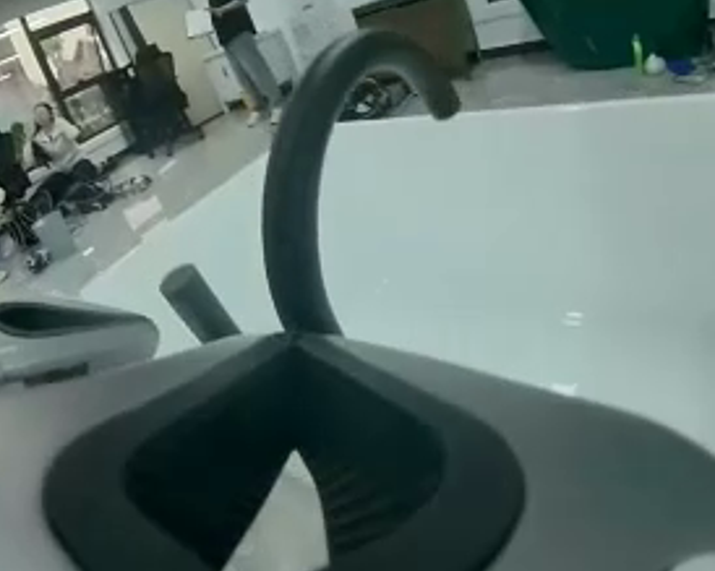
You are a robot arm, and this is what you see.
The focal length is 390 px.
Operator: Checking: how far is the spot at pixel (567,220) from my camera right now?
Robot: approximately 29.8 inches
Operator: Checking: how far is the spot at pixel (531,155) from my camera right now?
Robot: approximately 28.3 inches
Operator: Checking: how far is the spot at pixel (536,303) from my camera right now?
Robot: approximately 35.6 inches
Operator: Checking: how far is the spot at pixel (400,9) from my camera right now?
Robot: approximately 91.6 inches
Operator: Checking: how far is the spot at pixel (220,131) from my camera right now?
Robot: approximately 140.4 inches
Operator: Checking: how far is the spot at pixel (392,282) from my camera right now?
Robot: approximately 41.6 inches
